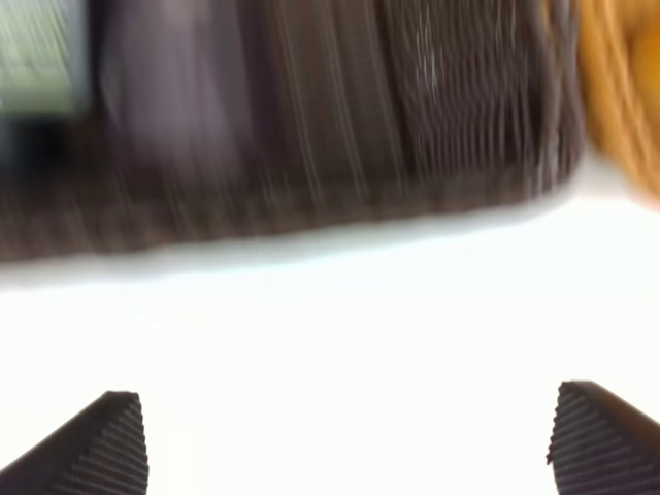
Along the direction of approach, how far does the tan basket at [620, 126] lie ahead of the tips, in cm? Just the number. 14.0
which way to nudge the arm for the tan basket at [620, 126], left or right right
